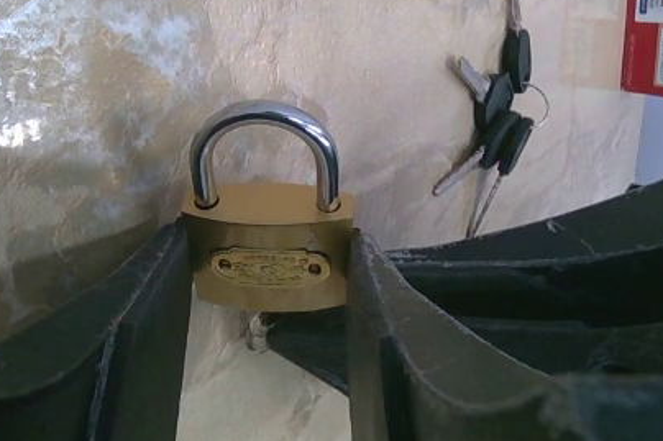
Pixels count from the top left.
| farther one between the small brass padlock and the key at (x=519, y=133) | The key |
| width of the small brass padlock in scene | 37 mm |
